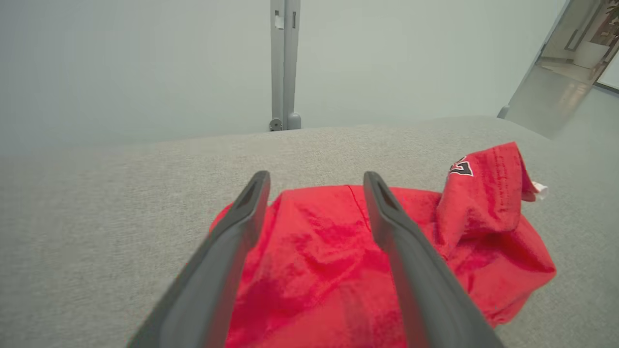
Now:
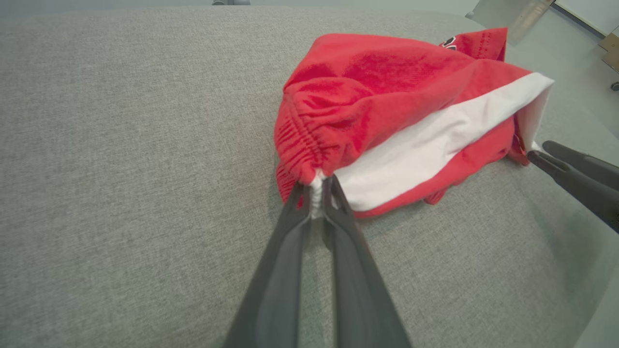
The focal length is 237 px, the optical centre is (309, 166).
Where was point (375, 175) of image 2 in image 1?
hidden
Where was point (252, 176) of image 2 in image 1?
hidden
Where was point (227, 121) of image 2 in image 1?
hidden
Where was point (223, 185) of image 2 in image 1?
hidden
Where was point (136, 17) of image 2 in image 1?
[214, 148]
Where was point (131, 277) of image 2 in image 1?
out of view
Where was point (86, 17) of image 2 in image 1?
[178, 150]
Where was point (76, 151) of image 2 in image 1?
[157, 274]
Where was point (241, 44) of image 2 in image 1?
[293, 170]
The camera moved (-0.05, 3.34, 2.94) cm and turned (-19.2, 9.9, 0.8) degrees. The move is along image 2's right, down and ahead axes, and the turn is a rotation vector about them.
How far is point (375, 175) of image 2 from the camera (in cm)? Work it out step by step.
In image 1: hidden, so can't triangulate
Depth by eye ≈ 12.8 cm
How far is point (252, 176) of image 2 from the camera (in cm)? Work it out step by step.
In image 1: hidden, so can't triangulate
Depth by eye ≈ 15.4 cm
